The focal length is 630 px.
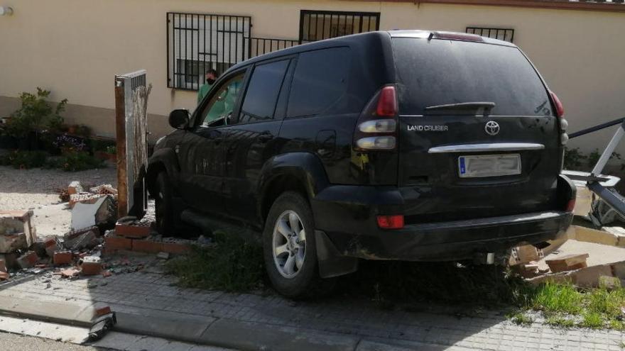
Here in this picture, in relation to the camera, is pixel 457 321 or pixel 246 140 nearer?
pixel 457 321

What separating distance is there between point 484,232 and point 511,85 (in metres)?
1.08

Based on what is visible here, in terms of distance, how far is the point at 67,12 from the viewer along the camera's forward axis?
13.2 m

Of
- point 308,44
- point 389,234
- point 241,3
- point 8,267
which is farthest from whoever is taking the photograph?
point 241,3

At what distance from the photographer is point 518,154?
426cm

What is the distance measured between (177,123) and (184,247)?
1245 mm

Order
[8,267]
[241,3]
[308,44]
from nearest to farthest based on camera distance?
1. [308,44]
2. [8,267]
3. [241,3]

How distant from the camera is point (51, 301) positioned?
5094 mm

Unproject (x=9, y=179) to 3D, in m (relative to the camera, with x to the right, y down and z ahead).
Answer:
(-5.08, 0.07, 10.63)

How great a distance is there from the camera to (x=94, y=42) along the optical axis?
1304cm

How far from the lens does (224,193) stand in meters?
5.58

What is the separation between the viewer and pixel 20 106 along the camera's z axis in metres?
14.0

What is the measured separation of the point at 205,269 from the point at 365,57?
2342 millimetres

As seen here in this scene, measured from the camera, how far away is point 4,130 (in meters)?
13.2

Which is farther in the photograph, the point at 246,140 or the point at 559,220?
the point at 246,140

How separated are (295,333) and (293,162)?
3.86 feet

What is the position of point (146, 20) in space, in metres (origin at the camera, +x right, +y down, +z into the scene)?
(-3.26, -3.04, 12.44)

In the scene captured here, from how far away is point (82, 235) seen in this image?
641cm

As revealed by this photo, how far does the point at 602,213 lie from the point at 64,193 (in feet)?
23.6

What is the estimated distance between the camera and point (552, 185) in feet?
14.6

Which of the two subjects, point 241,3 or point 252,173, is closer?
point 252,173

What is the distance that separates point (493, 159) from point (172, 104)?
9.23m

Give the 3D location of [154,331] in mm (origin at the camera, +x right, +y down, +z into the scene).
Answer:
(-1120, 1107, 4488)
